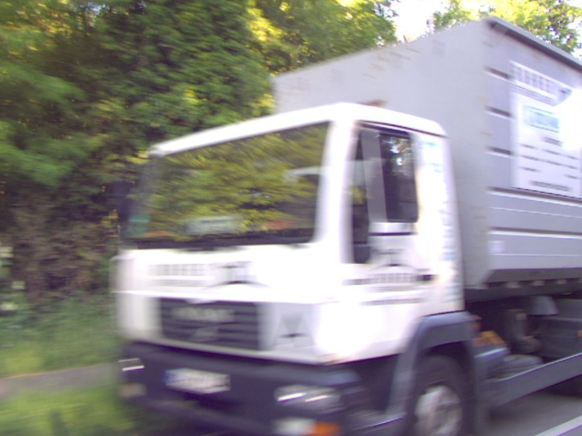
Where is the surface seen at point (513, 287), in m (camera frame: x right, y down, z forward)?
(2.17, 0.67, 6.93)

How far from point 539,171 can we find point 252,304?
3.05 m

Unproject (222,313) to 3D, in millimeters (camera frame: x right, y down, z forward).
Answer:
(-455, 610, 4370)

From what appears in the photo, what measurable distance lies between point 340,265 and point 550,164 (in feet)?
9.68

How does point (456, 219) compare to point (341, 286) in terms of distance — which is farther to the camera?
point (456, 219)

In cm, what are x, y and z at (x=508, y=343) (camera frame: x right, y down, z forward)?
(191, 108, 620)

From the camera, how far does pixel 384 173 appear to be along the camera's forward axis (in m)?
5.06

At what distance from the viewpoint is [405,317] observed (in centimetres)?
437

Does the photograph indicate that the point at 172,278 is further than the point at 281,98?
No

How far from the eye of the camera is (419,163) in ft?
15.5

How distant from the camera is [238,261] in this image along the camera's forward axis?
4.27m

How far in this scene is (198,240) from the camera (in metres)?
4.65

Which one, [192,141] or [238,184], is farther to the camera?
[238,184]

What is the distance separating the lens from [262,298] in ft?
13.5

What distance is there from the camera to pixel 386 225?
4349mm

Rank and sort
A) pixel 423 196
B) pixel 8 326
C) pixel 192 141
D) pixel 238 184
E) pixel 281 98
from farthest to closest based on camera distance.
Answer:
pixel 8 326 → pixel 281 98 → pixel 238 184 → pixel 192 141 → pixel 423 196

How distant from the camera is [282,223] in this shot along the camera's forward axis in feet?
13.6

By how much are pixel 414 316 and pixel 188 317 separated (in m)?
1.50

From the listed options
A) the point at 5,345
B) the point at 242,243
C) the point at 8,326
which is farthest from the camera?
the point at 8,326

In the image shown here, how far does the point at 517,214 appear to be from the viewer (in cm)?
566

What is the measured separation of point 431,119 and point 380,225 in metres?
1.09

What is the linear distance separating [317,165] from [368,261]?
2.49 m

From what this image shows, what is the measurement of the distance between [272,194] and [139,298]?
1559 millimetres
